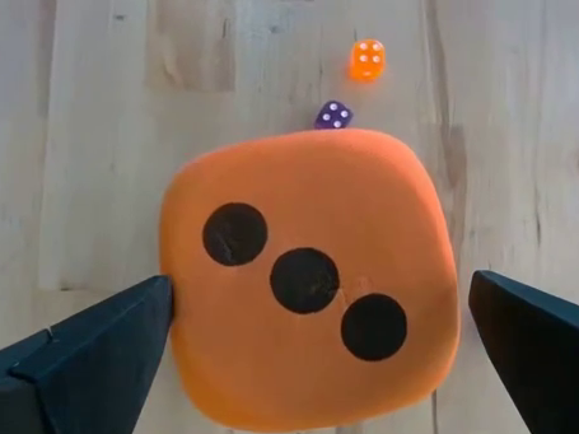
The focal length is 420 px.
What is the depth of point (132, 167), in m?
0.190
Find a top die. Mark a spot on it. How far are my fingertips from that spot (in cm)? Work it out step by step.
Where the fingertips would meet: at (332, 296), depth ≈ 10.9 cm
Top die: at (365, 69), depth ≈ 19.2 cm
Ahead = object depth − fingertip depth = 19.2 − 10.9 = 8.3 cm
Right of the fingertips ≈ 2.4 cm
Down from the fingertips ≈ -9.1 cm
Straight-line distance = √(ahead² + right² + down²) = √(8.3² + 2.4² + (-9.1)²) = 12.5 cm
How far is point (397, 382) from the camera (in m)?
0.107
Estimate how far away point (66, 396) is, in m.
0.065
